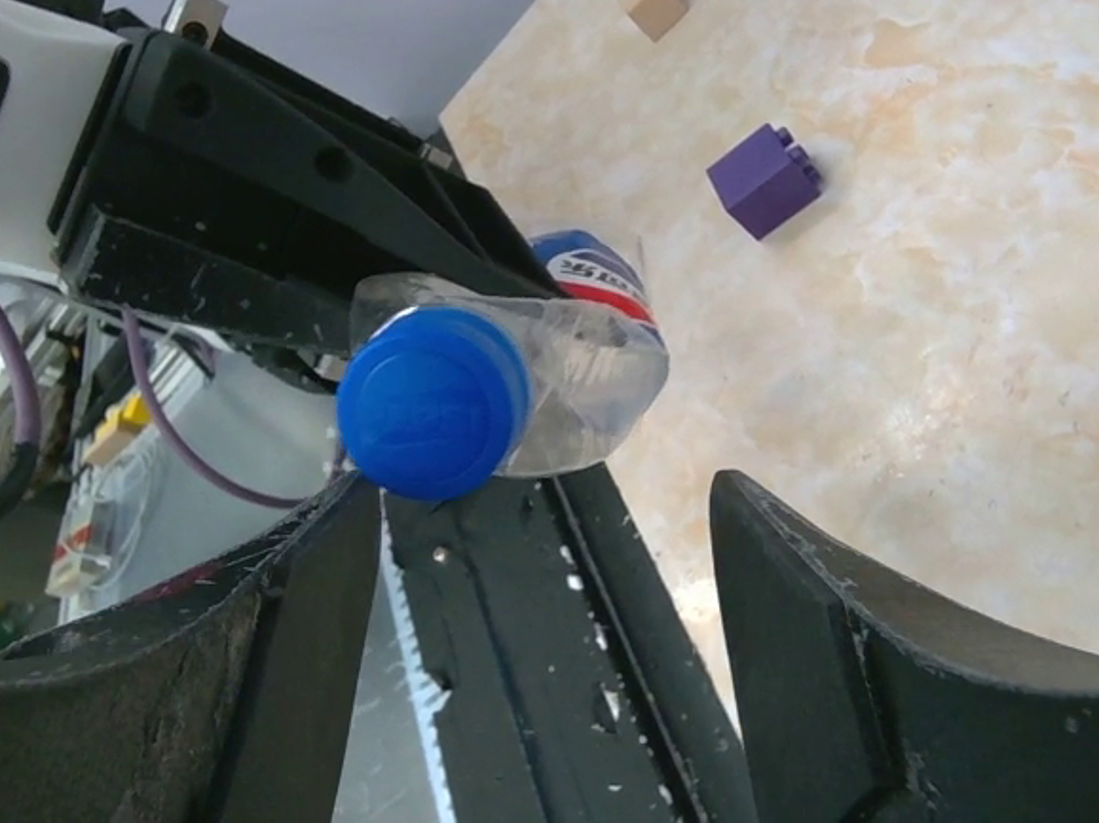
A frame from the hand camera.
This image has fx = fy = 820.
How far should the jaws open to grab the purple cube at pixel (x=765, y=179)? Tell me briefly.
Just about 4.3 cm.
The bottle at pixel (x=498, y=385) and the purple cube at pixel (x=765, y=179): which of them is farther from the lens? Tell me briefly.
That's the purple cube.
